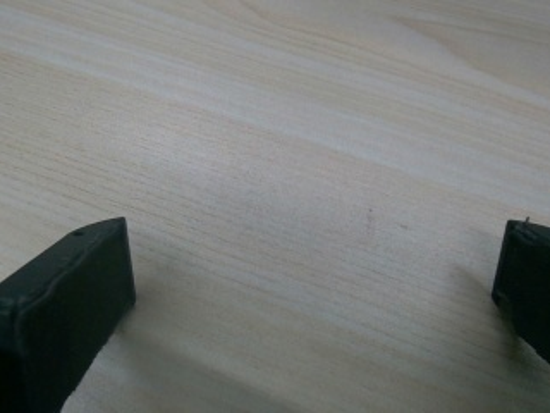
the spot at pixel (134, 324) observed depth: 9.5 cm
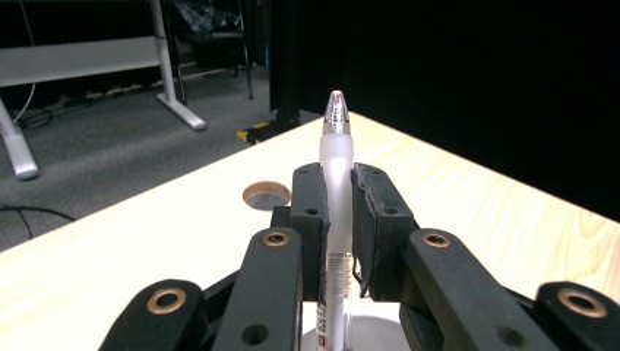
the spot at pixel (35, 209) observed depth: 115.5 cm
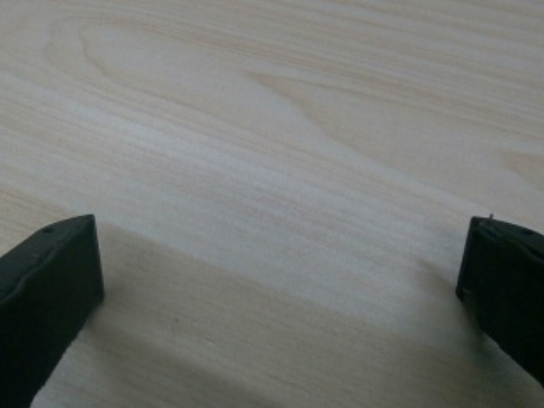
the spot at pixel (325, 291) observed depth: 10.0 cm
